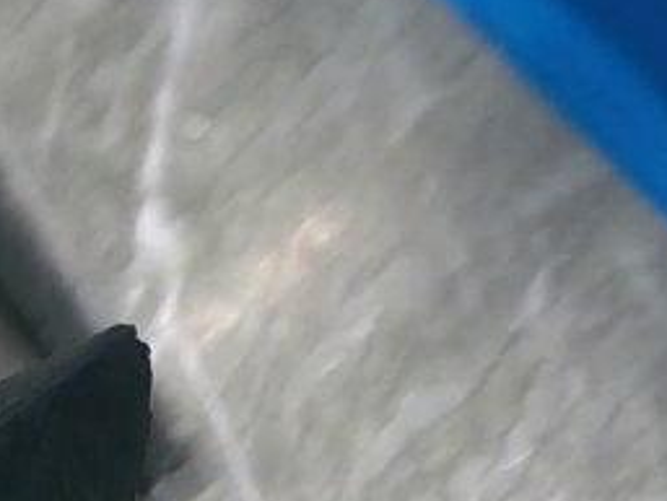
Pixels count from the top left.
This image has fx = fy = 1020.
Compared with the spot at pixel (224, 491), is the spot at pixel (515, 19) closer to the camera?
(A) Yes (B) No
A
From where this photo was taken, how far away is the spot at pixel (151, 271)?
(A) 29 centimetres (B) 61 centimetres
A
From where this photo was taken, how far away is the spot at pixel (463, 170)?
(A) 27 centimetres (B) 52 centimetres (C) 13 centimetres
A
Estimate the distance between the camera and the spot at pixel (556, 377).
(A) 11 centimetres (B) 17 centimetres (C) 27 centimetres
C
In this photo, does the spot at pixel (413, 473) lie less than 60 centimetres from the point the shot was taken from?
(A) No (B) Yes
B
